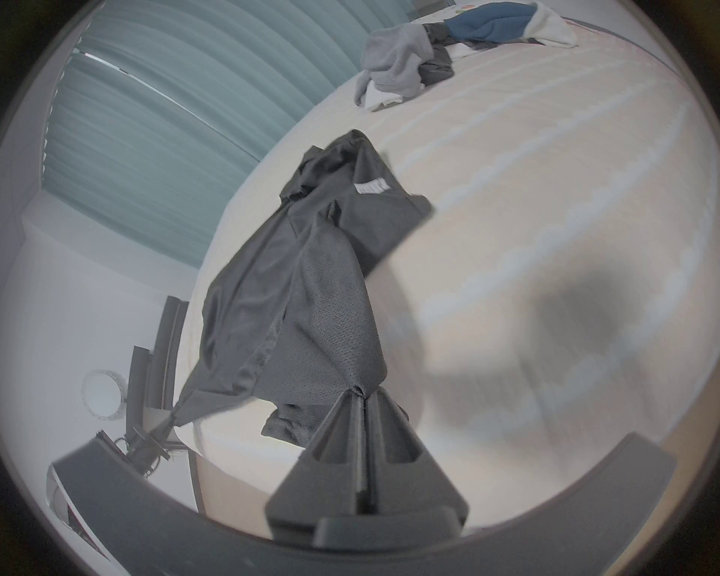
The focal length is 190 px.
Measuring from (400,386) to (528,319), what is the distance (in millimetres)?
86

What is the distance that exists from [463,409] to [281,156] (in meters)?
0.85

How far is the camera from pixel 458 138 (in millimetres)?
151

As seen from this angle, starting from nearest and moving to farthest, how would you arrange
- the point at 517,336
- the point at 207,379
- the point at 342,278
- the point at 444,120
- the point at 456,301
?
the point at 517,336 < the point at 456,301 < the point at 342,278 < the point at 444,120 < the point at 207,379

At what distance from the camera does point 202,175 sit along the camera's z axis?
3.850ft

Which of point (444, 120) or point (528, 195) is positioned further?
point (444, 120)

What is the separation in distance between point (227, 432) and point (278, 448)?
5.63 inches

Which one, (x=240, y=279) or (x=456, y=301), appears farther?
(x=240, y=279)

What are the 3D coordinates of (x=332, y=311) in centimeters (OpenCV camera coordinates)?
(-1.8, 1.5, 12.6)

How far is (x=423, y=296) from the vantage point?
0.416ft

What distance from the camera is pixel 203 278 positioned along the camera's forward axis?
2.259 feet

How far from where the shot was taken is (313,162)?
213 mm

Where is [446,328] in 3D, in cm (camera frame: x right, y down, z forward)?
(5.3, 2.5, 11.1)

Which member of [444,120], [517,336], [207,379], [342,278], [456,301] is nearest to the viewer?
[517,336]

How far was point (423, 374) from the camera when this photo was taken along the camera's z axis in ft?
0.36

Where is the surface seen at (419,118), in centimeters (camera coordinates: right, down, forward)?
(8.0, -22.5, 19.9)

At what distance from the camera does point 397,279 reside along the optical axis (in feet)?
0.47

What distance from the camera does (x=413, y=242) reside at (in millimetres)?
146

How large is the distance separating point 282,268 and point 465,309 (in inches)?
8.31

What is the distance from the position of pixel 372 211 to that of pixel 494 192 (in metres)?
0.10

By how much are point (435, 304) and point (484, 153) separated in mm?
141

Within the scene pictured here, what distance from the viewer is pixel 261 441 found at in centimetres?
16.9

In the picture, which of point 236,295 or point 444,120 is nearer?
point 444,120
